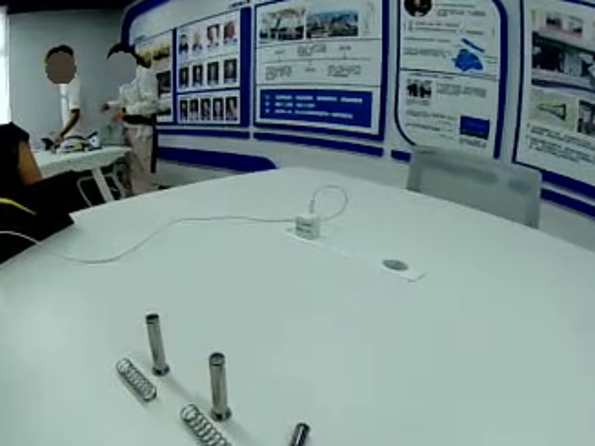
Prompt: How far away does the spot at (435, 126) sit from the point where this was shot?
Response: roughly 216.5cm

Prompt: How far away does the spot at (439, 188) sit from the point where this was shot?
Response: roughly 113.9cm

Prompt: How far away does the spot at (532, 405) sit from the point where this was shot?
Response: roughly 28.7cm

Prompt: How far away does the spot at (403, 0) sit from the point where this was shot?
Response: roughly 206.5cm

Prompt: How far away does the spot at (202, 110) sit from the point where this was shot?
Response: roughly 351.4cm

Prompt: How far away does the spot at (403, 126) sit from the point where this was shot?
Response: roughly 230.8cm

